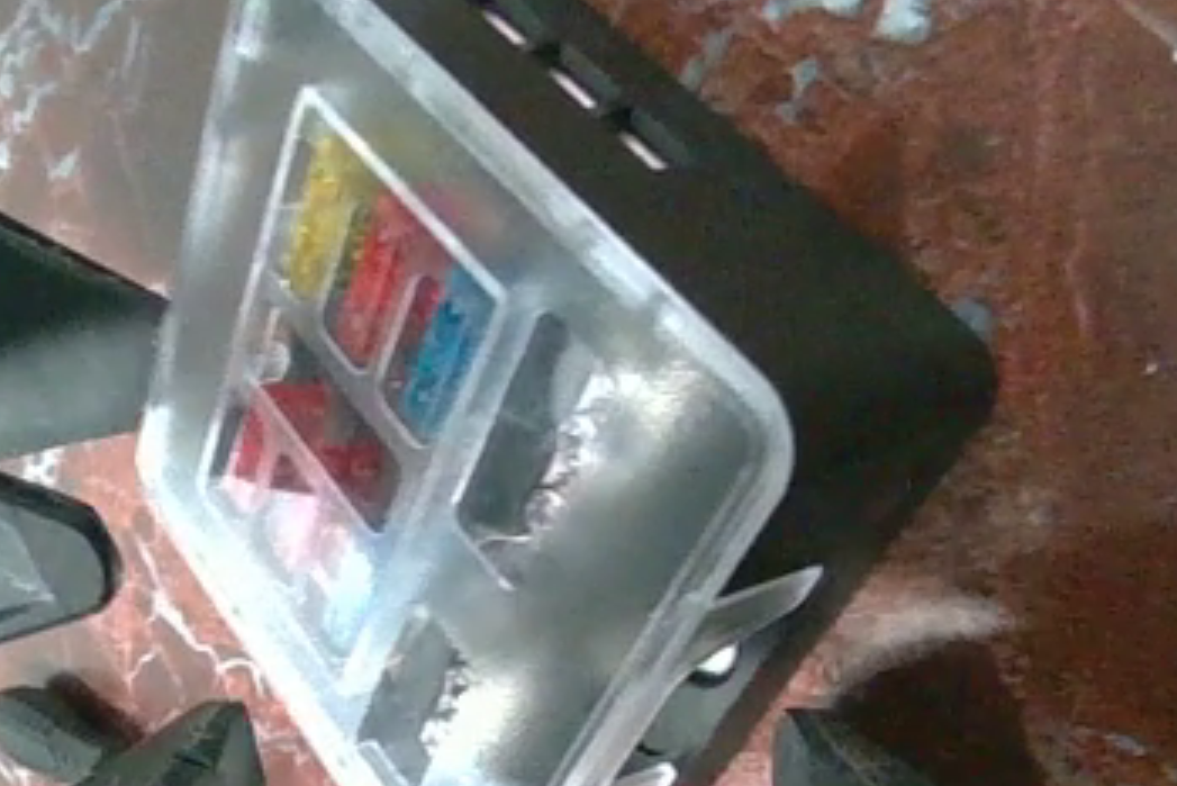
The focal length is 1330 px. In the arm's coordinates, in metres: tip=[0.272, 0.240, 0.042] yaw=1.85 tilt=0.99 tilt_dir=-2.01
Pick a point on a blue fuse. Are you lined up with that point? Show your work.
Blue fuse: pixel (450, 315)
Where the gripper would land if lowered straight down: (471, 731)
Error right in the image ≈ 0.001 m
Error up in the image ≈ 0.047 m
Image right, in the arm's axes = (cos(yaw), sin(yaw)) = (cos(1.85), sin(1.85)) = (-0.276, 0.961)
Image up, in the arm's axes = (-sin(yaw), cos(yaw)) = (-0.961, -0.276)
Move = error right × image right + error up × image up = 0.001 × (-0.276, 0.961) + 0.047 × (-0.961, -0.276) = (-0.045, -0.012) m
Target = tip + move = (0.272, 0.240) + (-0.045, -0.012) = (0.227, 0.228) m
Distance to move = √((-0.045)² + (-0.012)²) = 0.047 m
Lined up (within 0.02 m)? 0.047 ≥ 0.02, so no
